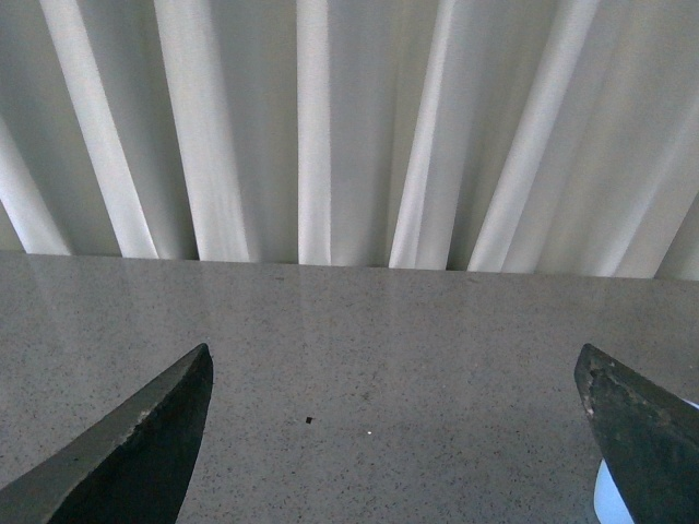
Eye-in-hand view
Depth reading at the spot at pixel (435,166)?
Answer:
54.7 cm
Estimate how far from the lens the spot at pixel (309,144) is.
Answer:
53.5 cm
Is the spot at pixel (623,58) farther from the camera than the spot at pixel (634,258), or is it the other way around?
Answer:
the spot at pixel (634,258)
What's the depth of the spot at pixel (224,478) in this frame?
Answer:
36.2 cm
